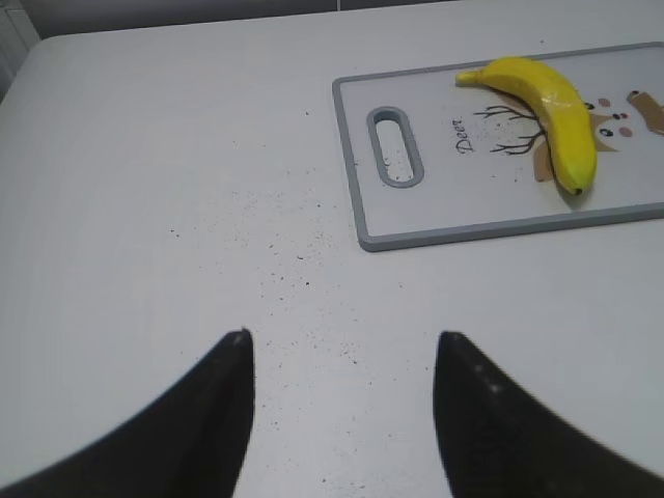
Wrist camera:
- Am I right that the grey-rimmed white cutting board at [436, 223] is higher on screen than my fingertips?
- Yes.
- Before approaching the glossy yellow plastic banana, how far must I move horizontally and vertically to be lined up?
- Right by 7.3 inches and up by 0.6 inches.
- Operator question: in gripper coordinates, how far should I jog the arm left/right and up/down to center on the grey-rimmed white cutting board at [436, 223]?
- Right by 3.1 inches and down by 2.6 inches.
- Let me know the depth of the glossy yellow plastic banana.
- About 17.8 inches.
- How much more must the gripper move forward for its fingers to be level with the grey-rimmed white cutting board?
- About 11.4 inches.
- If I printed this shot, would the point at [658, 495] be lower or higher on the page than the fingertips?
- Lower.
